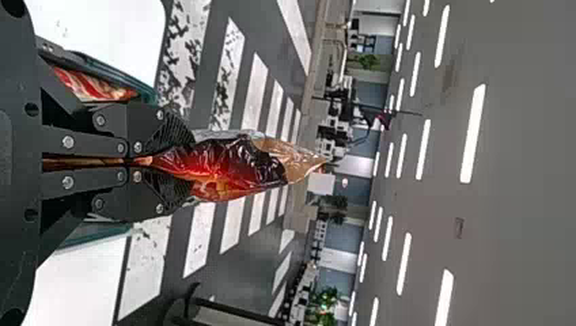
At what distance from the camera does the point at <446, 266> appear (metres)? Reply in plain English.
Depth: 3.92 m.
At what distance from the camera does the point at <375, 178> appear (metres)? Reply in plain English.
Depth: 14.05 m.
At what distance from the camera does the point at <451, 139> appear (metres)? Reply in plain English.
Depth: 4.63 m.
